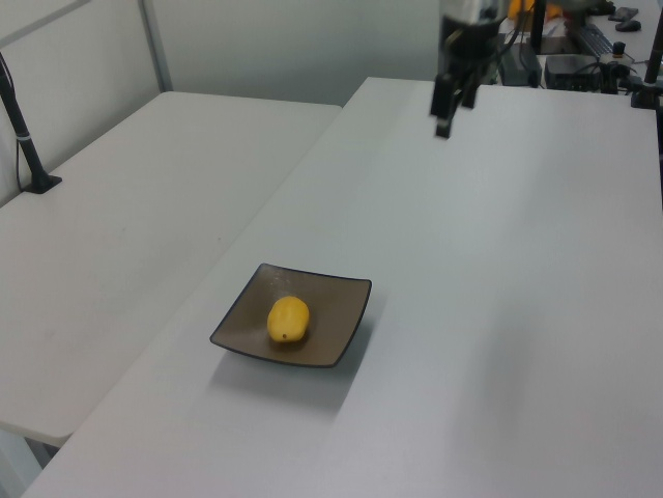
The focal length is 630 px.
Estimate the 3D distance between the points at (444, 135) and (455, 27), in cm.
15.2
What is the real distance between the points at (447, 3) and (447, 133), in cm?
17.8
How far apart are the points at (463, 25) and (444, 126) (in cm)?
13.4
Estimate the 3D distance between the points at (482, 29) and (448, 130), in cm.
14.5
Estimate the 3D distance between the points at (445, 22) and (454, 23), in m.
0.01
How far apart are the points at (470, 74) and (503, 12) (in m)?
0.09
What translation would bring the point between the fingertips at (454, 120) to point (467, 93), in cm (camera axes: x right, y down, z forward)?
2.2, -4.2, 1.1
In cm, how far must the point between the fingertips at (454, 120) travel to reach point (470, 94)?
4.9
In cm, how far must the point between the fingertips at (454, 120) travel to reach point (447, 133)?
5.1
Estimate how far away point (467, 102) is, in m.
0.95
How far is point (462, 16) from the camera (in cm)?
78.1
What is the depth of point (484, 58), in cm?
82.7
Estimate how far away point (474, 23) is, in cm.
79.4
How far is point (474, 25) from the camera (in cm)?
81.3
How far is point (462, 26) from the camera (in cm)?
81.4
